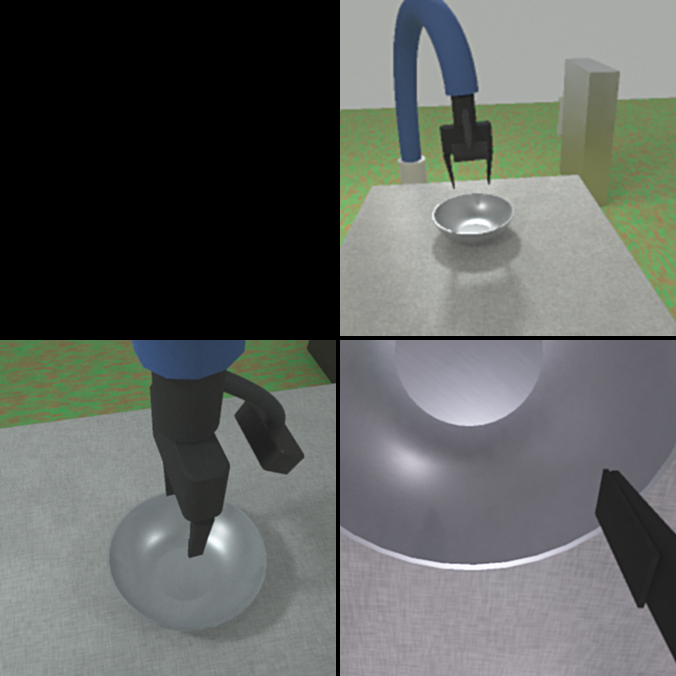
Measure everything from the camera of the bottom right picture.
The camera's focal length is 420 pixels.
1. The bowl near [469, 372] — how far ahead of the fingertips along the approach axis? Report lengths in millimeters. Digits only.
118
